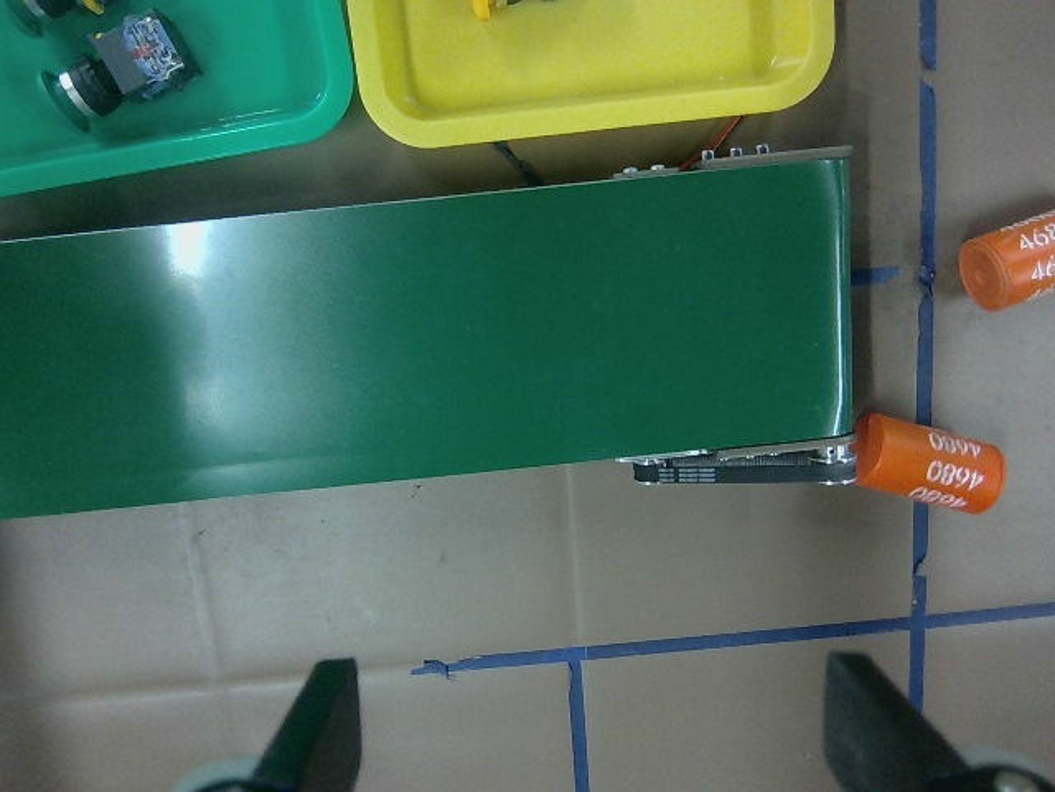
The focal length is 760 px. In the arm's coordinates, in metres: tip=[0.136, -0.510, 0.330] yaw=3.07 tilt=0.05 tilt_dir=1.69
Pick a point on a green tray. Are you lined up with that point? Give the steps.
Green tray: at (272, 89)
Where the gripper would land: (549, 434)
Offset right in the picture ≈ -0.156 m
Offset up in the picture ≈ 0.196 m
Picture right, in the arm's axes = (cos(yaw), sin(yaw)) = (cos(3.07), sin(3.07)) = (-0.997, 0.072)
Picture up, in the arm's axes = (-sin(yaw), cos(yaw)) = (-0.072, -0.997)
Move = offset right * picture right + offset up * picture up = -0.156 * (-0.997, 0.072) + 0.196 * (-0.072, -0.997) = (0.141, -0.207) m
Target = tip + move = (0.136, -0.510) + (0.141, -0.207) = (0.277, -0.717) m
Length of the move = sqrt(0.141^2 + (-0.207)^2) = 0.250 m
Lined up (within 0.02 m)? 0.250 >= 0.02, so no
